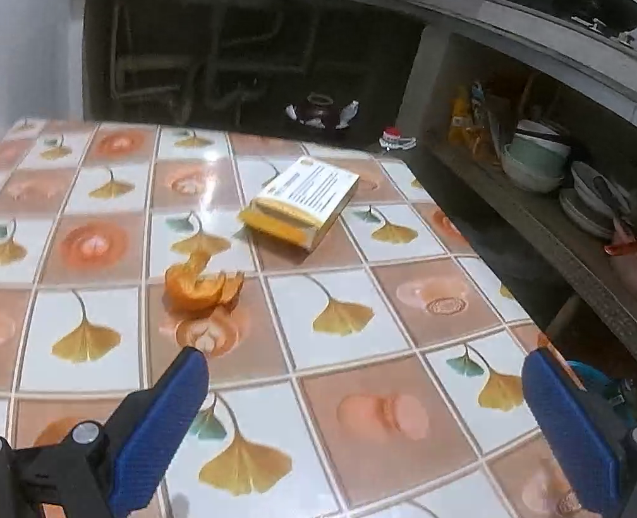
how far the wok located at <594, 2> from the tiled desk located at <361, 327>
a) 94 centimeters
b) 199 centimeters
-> a)
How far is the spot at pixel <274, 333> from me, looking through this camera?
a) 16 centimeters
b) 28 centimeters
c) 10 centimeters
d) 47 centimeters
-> b)
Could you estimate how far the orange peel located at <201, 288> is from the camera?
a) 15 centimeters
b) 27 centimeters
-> b)
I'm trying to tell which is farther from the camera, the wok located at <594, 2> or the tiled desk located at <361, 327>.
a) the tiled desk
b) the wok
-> b)
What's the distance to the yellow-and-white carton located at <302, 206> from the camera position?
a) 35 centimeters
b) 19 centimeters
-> a)
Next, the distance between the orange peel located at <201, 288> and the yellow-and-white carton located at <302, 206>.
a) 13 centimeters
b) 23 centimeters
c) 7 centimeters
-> a)
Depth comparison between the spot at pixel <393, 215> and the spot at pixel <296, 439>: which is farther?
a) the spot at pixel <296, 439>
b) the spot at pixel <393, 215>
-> b)
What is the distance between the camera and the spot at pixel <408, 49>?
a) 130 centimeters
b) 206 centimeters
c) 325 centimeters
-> a)
